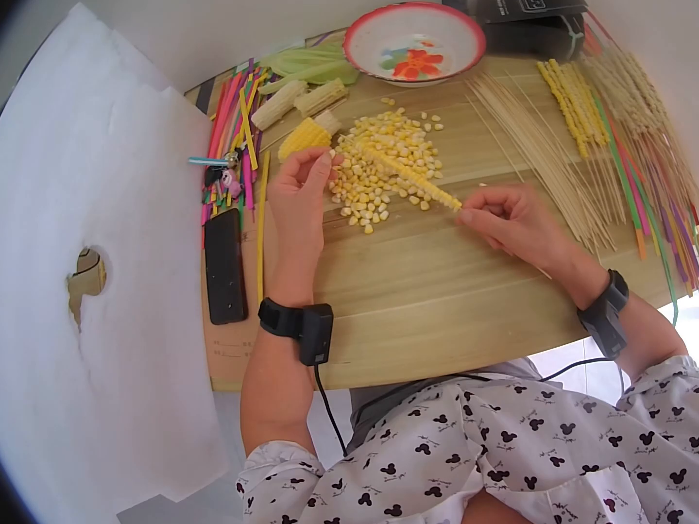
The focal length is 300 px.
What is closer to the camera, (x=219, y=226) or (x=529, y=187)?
(x=529, y=187)

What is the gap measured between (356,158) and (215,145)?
0.852 ft

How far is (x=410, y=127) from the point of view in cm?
36.2

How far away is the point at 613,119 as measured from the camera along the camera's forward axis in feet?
0.923

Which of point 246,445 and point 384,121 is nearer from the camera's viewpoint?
point 246,445

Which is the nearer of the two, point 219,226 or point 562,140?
point 562,140

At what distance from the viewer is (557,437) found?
0.597 feet

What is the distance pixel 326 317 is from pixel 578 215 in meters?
0.332

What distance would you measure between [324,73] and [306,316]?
37.4 cm

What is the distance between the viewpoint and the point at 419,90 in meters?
0.384

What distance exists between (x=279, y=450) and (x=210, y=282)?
255 millimetres

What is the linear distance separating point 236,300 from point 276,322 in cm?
10.4

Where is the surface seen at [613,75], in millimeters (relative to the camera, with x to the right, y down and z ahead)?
(397, -301, 254)

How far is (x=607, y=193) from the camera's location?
27.8cm

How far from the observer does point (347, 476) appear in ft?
0.732

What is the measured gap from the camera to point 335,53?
41.6 centimetres

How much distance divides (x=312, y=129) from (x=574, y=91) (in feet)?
1.283

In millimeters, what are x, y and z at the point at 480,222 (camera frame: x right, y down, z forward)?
(127, -39, 270)

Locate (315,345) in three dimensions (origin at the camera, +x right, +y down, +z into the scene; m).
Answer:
(-0.039, 0.089, 0.312)

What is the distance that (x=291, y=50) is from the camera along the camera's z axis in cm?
44.8

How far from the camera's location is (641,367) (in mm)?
208
